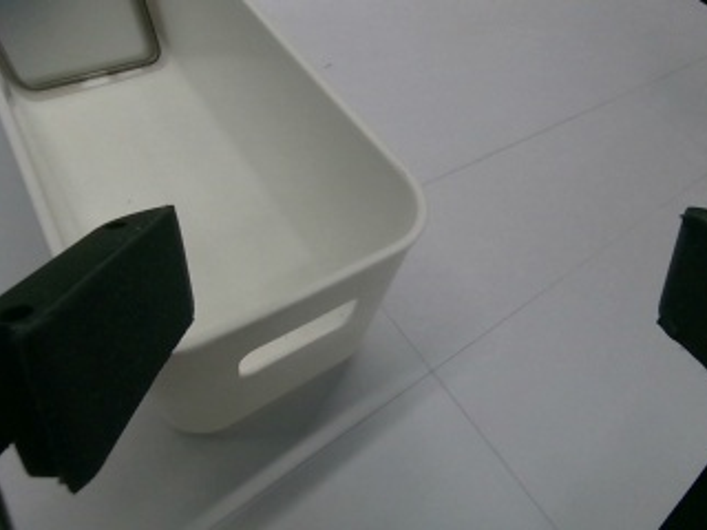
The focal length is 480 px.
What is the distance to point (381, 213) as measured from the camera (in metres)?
0.169

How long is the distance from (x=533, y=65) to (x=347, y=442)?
0.332 m

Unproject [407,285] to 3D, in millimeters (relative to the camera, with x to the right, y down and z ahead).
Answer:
(28, 11, 240)

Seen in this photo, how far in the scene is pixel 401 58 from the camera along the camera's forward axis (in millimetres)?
352

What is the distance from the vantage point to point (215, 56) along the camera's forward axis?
242 millimetres

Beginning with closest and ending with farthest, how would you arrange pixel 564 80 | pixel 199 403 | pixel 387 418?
pixel 199 403 → pixel 387 418 → pixel 564 80

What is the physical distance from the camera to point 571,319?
0.797 ft

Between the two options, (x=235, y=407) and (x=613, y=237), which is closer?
(x=235, y=407)

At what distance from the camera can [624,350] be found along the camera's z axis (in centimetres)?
23.7

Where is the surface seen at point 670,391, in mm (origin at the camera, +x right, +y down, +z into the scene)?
(159, 64, 227)

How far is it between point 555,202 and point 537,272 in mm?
61

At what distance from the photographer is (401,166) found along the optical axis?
5.97 inches

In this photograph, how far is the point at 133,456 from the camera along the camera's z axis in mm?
181

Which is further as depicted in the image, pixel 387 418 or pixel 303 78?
pixel 387 418

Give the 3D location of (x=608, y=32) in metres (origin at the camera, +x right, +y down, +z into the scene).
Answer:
(0.240, -0.220, 0.429)

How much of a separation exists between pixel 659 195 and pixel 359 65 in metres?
0.228

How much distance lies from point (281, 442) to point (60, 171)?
174 mm

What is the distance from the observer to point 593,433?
0.209 meters

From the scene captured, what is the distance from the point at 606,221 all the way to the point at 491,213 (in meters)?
0.078

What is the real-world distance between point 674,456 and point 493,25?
0.354 meters

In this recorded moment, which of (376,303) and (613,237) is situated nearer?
(376,303)

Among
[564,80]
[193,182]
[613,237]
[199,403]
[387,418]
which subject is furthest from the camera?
[564,80]

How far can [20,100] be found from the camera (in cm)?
26.8
